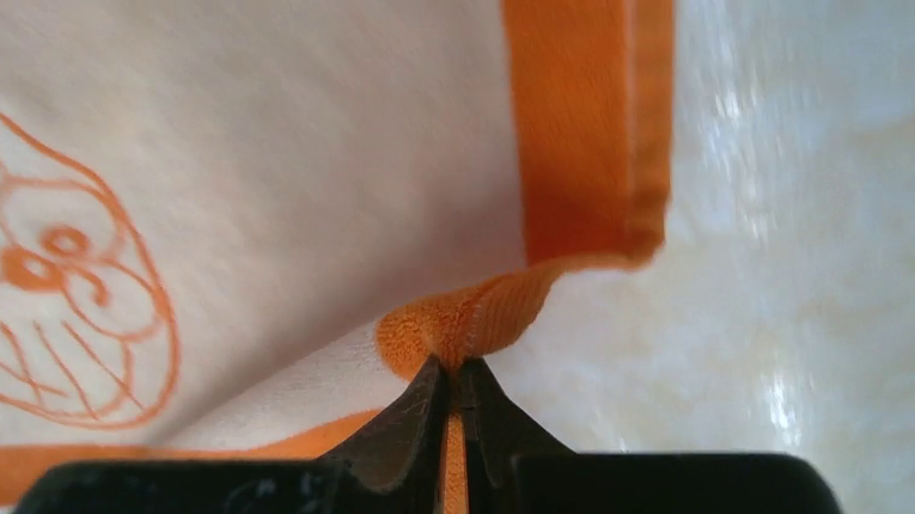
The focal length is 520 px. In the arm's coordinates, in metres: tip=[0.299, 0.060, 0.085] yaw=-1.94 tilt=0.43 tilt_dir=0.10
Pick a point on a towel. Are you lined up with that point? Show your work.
Towel: at (299, 179)
Spot straight below the gripper: (496, 260)
Error right in the picture ≈ -0.081 m
Error up in the picture ≈ 0.029 m
Picture right, in the arm's axes = (cos(yaw), sin(yaw)) = (cos(-1.94), sin(-1.94)) = (-0.361, -0.933)
Picture up, in the arm's axes = (-sin(yaw), cos(yaw)) = (0.933, -0.361)
Move = error right · picture right + error up · picture up = -0.081 · (-0.361, -0.933) + 0.029 · (0.933, -0.361) = (0.056, 0.065) m
Goal = tip + move = (0.299, 0.060) + (0.056, 0.065) = (0.355, 0.125) m
Length of the move = √(0.056² + 0.065²) = 0.086 m
Lined up (within 0.02 m)? 0.086 ≥ 0.02, so no
